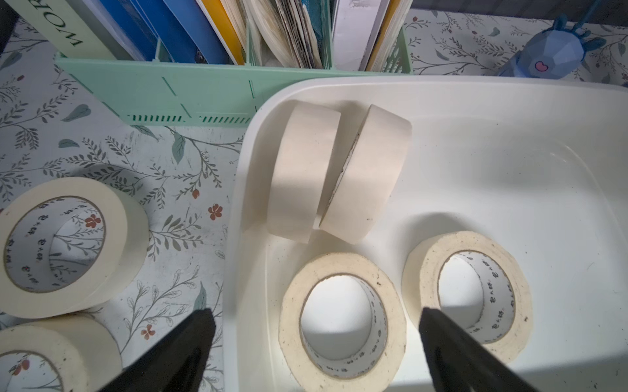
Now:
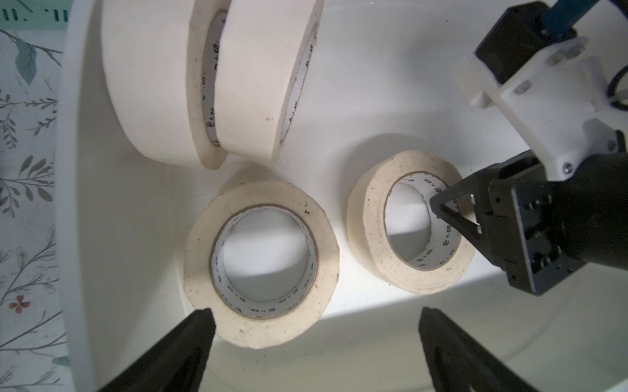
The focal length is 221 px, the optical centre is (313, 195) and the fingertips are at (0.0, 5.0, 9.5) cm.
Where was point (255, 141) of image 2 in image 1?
[353, 231]
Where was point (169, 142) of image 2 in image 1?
[294, 228]
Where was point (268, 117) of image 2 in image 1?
[368, 218]
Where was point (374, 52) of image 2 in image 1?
[429, 142]
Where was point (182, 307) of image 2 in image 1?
[269, 355]
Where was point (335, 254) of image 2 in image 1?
[403, 325]
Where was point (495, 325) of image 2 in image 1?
out of view
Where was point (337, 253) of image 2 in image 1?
[404, 324]
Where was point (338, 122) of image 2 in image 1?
[398, 200]
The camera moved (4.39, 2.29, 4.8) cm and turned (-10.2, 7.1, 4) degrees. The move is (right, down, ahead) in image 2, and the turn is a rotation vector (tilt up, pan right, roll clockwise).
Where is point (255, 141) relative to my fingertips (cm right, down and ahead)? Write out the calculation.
Match in image 1: (353, 231)
Lens distortion: small
With the camera's turn undone = (353, 231) rotated by (10.2, -7.1, -4) degrees = (326, 189)
Parallax in x = 326 - 255 = 71 px
Pixels from centre = 326 - 313 = 13 px
Depth = (focal length · move right - pixels from centre · move ahead) / parallax = (221 · 4.39 - 13 · 4.8) / 71 = (970.19 - 62.4) / 71 = 907.79 / 71 = 12.8 cm
Right of the camera ≈ -3.4 cm
Down from the camera ≈ -2.9 cm
Offset = (right, down, depth) - fingertips = (-3.4, -2.9, 12.8) - (0.0, 5.0, 9.5) = (-3.4, -7.9, 3.3) cm
Is that point where the fingertips would close? no
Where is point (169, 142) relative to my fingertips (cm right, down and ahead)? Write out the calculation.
Match in image 1: (294, 228)
Lens distortion: small
With the camera's turn undone = (294, 228) rotated by (10.2, -7.1, -4) degrees = (267, 191)
Parallax in x = 267 - 169 = 98 px
Pixels from centre = 267 - 313 = -46 px
Depth = (focal length · move right - pixels from centre · move ahead) / parallax = (221 · 4.39 - (-46) · 4.8) / 98 = (970.19 - (-220.8)) / 98 = 1190.99 / 98 = 12.2 cm
Right of the camera ≈ -8.0 cm
Down from the camera ≈ -2.7 cm
Offset = (right, down, depth) - fingertips = (-8.0, -2.7, 12.2) - (0.0, 5.0, 9.5) = (-8.0, -7.7, 2.7) cm
Is that point where the fingertips would close? no
